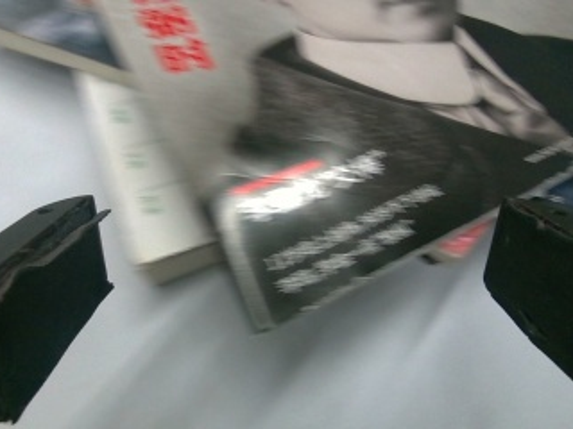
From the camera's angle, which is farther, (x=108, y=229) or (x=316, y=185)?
(x=108, y=229)

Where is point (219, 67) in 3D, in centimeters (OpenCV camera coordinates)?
(-2.4, -5.2, 13.4)

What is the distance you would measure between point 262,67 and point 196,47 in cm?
2.5

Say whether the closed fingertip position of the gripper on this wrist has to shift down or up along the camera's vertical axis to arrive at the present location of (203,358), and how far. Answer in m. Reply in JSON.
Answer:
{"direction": "down", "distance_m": 0.047}

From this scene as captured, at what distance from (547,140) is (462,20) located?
6.1 cm

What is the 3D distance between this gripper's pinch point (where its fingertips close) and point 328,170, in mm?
20

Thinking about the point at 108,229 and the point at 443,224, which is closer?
the point at 443,224

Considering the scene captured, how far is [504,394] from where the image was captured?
135 millimetres

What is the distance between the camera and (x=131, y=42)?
13.4 cm

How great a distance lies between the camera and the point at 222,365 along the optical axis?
129 mm

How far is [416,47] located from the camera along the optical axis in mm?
150

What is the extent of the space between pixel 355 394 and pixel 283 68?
11.4 centimetres

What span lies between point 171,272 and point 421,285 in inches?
3.66

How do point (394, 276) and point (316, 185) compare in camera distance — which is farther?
point (394, 276)

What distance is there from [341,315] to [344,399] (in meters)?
0.03

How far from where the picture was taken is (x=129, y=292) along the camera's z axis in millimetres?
136

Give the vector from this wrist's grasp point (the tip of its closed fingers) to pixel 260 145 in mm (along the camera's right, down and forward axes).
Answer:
(-13, -24, 11)

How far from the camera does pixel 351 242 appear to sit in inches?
4.39

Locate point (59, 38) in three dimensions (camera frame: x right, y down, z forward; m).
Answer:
(-0.092, -0.072, 0.152)

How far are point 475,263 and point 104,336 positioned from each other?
14.1cm

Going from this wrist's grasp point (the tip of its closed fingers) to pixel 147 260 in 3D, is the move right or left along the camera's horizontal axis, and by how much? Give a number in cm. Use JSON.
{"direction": "left", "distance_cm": 5.0}

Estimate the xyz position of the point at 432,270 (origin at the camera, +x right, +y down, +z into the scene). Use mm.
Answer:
(56, 22, 153)

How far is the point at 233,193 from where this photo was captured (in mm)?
114

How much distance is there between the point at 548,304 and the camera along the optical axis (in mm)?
76

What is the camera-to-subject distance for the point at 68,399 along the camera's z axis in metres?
0.12
